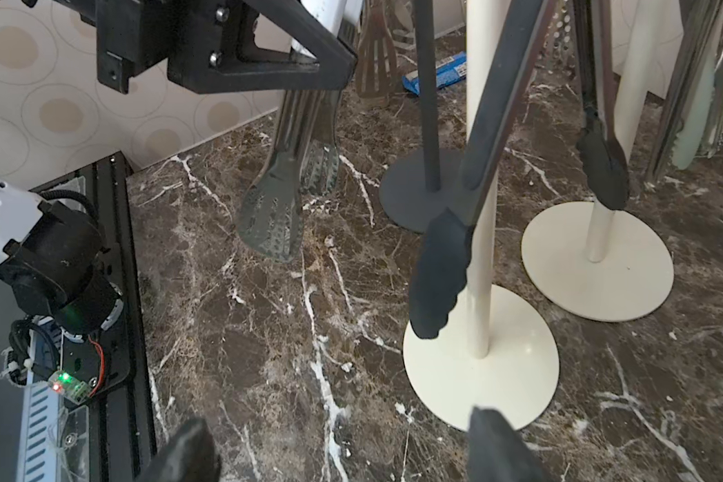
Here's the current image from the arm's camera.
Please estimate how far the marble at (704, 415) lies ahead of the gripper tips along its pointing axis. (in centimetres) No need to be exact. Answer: 19 centimeters
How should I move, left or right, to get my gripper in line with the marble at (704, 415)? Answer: right
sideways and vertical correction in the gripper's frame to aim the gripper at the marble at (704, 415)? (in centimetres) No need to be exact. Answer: right by 29 centimeters, down by 24 centimeters
